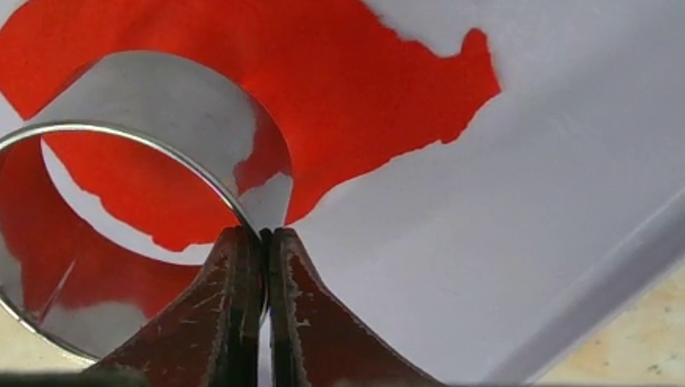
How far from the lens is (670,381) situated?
0.250 meters

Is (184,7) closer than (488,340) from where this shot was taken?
Yes

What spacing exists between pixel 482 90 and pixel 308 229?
0.233 ft

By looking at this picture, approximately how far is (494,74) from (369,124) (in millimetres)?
37

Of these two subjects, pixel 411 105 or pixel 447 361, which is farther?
pixel 447 361

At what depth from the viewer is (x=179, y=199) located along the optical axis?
21.4 cm

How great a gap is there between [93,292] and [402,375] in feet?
0.373

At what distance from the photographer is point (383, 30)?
179 millimetres

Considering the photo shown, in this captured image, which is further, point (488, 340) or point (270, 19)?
point (488, 340)

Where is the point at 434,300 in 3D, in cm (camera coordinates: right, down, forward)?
(3.0, 3.5, 23.3)

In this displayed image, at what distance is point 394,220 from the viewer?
215 millimetres

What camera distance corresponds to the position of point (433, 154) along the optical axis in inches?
7.89

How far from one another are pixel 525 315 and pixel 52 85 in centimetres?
16.9

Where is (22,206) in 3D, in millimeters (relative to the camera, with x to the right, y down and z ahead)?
(-76, 3, 155)

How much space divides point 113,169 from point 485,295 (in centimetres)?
12.7

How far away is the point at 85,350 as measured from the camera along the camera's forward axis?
0.514 ft

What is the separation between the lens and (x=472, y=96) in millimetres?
189

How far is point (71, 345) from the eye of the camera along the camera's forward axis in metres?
0.156

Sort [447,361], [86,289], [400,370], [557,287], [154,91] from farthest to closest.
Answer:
1. [447,361]
2. [557,287]
3. [86,289]
4. [154,91]
5. [400,370]

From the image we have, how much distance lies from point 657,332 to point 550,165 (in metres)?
0.079

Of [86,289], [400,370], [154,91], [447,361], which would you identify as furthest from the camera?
[447,361]

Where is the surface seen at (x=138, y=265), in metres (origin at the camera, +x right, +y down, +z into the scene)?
(-0.056, 0.020, 0.183)

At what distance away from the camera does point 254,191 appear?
0.141 m
